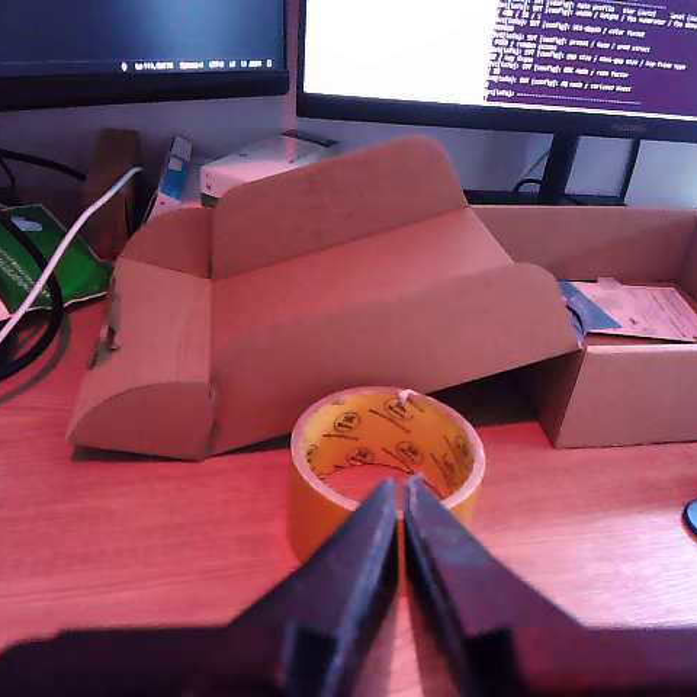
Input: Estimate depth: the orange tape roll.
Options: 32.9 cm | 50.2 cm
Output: 32.9 cm
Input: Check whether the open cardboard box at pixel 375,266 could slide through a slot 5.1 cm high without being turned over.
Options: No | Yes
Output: No
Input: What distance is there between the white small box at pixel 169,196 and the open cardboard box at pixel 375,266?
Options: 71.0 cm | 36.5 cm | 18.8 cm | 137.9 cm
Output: 18.8 cm
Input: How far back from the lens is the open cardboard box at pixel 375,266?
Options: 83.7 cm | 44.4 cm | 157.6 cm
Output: 44.4 cm
